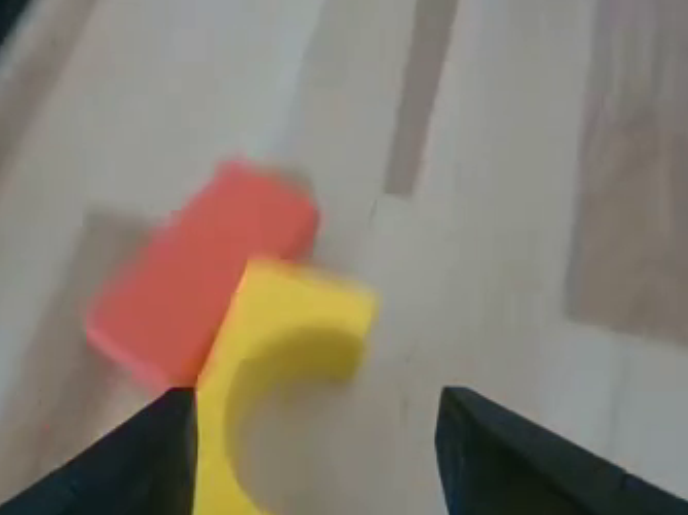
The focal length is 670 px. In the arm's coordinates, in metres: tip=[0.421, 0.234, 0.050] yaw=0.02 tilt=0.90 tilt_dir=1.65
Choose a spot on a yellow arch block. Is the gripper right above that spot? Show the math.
Yellow arch block: at (279, 371)
Going straight down, the gripper lands at: (316, 497)
Gap right in the image ≈ -0.007 m
Gap up in the image ≈ 0.026 m
Image right, in the arm's axes = (cos(yaw), sin(yaw)) = (cos(0.02), sin(0.02)) = (1.000, 0.020)
Image up, in the arm's axes = (-sin(yaw), cos(yaw)) = (-0.020, 1.000)
Move = gap right * image right + gap up * image up = -0.007 * (1.000, 0.020) + 0.026 * (-0.020, 1.000) = (-0.008, 0.026) m
Target = tip + move = (0.421, 0.234) + (-0.008, 0.026) = (0.413, 0.260) m
Length of the move = sqrt((-0.008)^2 + 0.026^2) = 0.027 m
Lined up (within 0.02 m)? 0.027 >= 0.02, so no
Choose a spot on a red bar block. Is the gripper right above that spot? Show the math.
Red bar block: at (196, 270)
Going straight down, the gripper lands at: (316, 497)
Gap right in the image ≈ -0.027 m
Gap up in the image ≈ 0.050 m
Image right, in the arm's axes = (cos(yaw), sin(yaw)) = (cos(0.02), sin(0.02)) = (1.000, 0.020)
Image up, in the arm's axes = (-sin(yaw), cos(yaw)) = (-0.020, 1.000)
Move = gap right * image right + gap up * image up = -0.027 * (1.000, 0.020) + 0.050 * (-0.020, 1.000) = (-0.028, 0.049) m
Target = tip + move = (0.421, 0.234) + (-0.028, 0.049) = (0.393, 0.283) m
Length of the move = sqrt((-0.028)^2 + 0.049^2) = 0.056 m
Lined up (within 0.02 m)? 0.056 >= 0.02, so no
